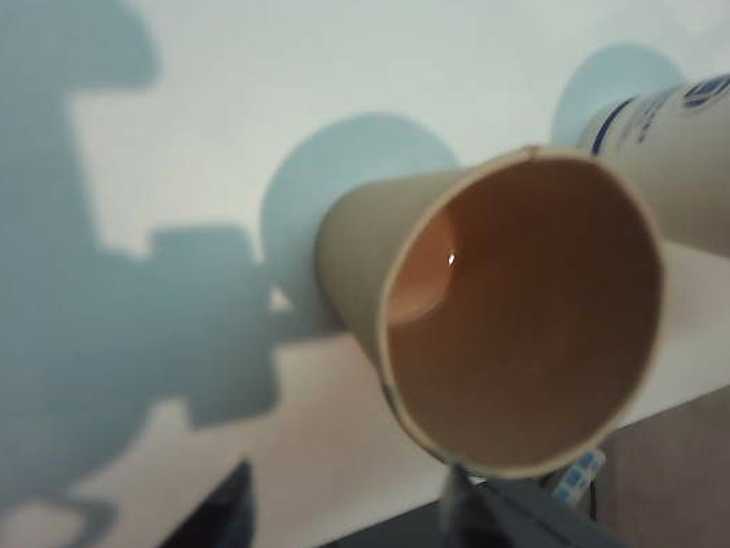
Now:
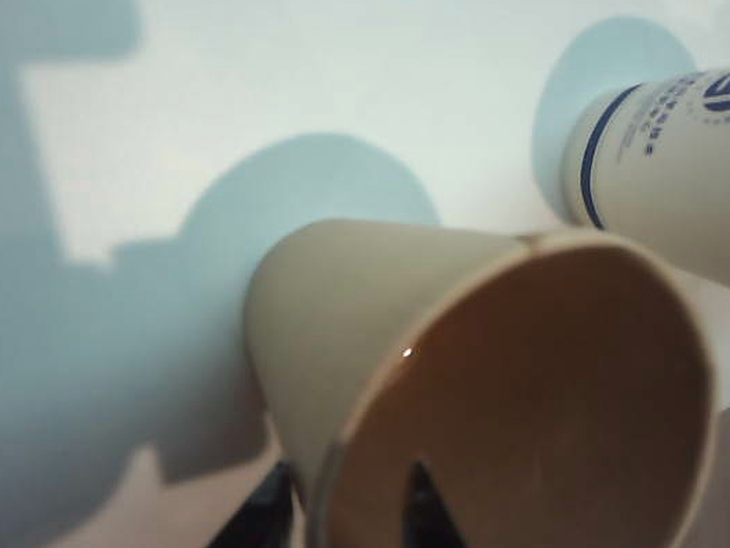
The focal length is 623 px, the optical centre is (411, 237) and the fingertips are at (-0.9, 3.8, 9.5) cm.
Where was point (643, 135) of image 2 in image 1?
[637, 129]
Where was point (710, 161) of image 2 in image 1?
[684, 143]
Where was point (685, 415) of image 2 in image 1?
[647, 305]
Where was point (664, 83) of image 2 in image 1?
[656, 92]
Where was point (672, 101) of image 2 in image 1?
[660, 103]
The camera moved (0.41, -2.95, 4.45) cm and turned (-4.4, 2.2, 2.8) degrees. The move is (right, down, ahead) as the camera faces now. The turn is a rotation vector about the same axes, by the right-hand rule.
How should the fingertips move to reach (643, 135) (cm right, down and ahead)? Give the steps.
Match in image 1: (637, 129)
Lens distortion: small
Without the rotation = (637, 129) rotated by (4.4, -2.2, -2.8) degrees = (607, 70)
Disparity in y = 70 - 135 = -65 px
Pixels from centre = 70 - 237 = -167 px
Depth = (focal length × move down - pixels from centre × move ahead) / disparity = (623 × (-2.95) - (-167) × 4.45) / (-65) = (-1837.85 - (-743.15)) / (-65) = -1094.7 / (-65) = 16.8 cm
Right of the camera = (x - centre x) × depth / focal length = (643 - 411) × 16.8 / 623 = 6.3 cm
Down from the camera = (y - centre y) × depth / focal length = (135 - 237) × 16.8 / 623 = -2.8 cm
Offset = (right, down, depth) - fingertips = (6.3, -2.8, 16.8) - (-0.9, 3.8, 9.5) = (7.2, -6.6, 7.3) cm
Between the fingers? no
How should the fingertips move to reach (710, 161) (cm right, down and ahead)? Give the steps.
Match in image 1: (684, 143)
Lens distortion: small
Without the rotation = (684, 143) rotated by (4.4, -2.2, -2.8) degrees = (654, 83)
Disparity in y = 83 - 161 = -78 px
Pixels from centre = 83 - 237 = -154 px
Depth = (focal length × move down - pixels from centre × move ahead) / disparity = (623 × (-2.95) - (-154) × 4.45) / (-78) = (-1837.85 - (-685.3)) / (-78) = -1152.55 / (-78) = 14.8 cm
Right of the camera = (x - centre x) × depth / focal length = (710 - 411) × 14.8 / 623 = 7.1 cm
Down from the camera = (y - centre y) × depth / focal length = (161 - 237) × 14.8 / 623 = -1.8 cm
Offset = (right, down, depth) - fingertips = (7.1, -1.8, 14.8) - (-0.9, 3.8, 9.5) = (8.0, -5.6, 5.3) cm
Between the fingers? no
